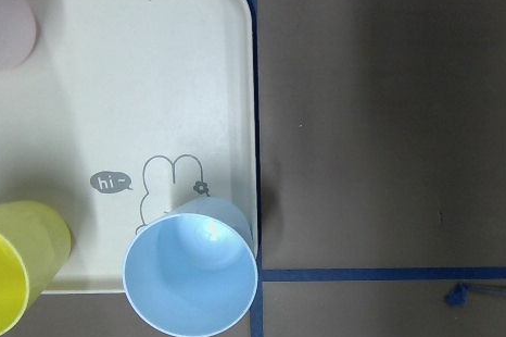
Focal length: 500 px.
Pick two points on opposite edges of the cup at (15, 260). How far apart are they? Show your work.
Actual span: about 7.9 cm
Opposite edges: (15, 202), (15, 324)
Apparent span = 324 - 202 = 122 px
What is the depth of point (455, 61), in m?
0.35
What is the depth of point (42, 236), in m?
0.32
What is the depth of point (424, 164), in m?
0.37
